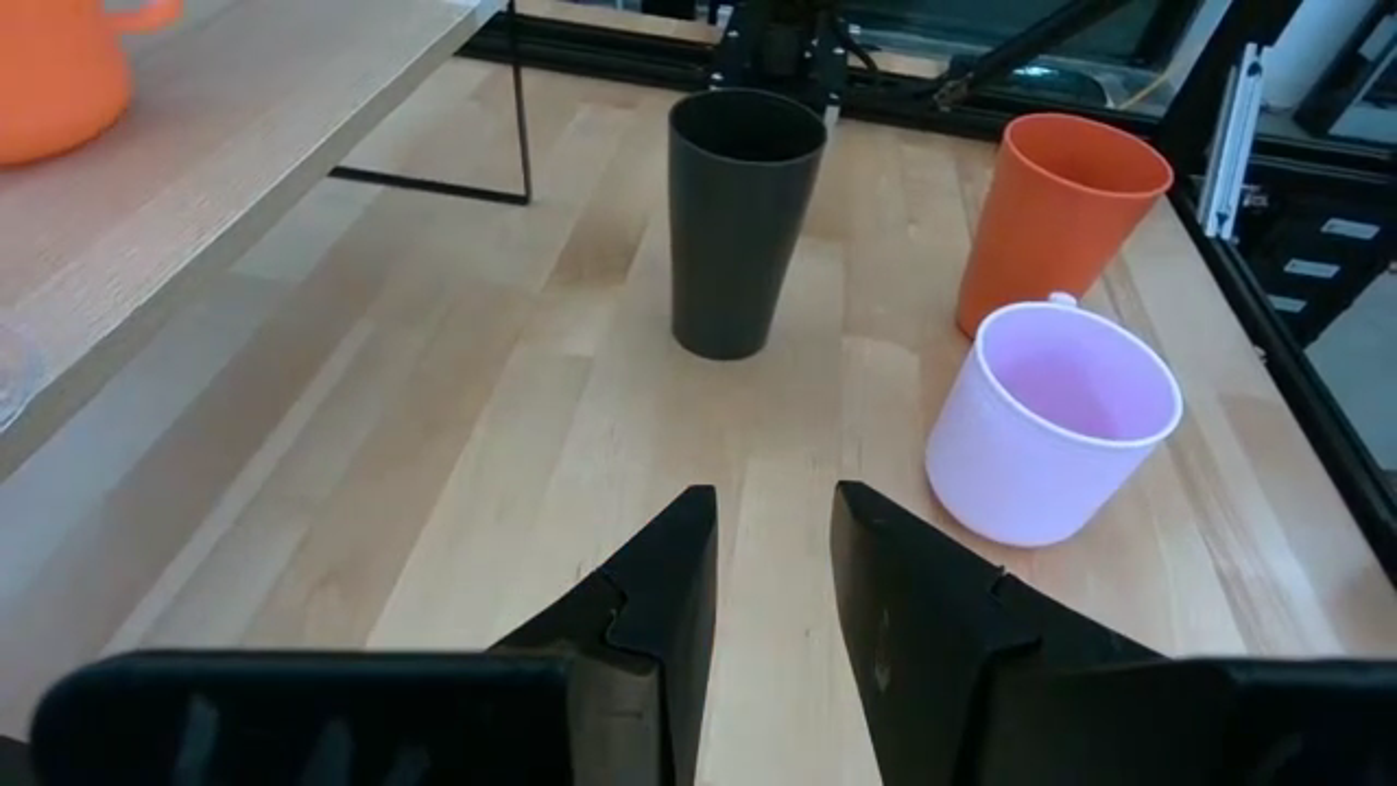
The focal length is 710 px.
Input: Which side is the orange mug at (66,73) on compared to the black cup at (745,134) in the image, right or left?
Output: left
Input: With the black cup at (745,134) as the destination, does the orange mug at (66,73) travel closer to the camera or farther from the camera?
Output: farther
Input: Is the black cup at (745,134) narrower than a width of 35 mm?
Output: nope
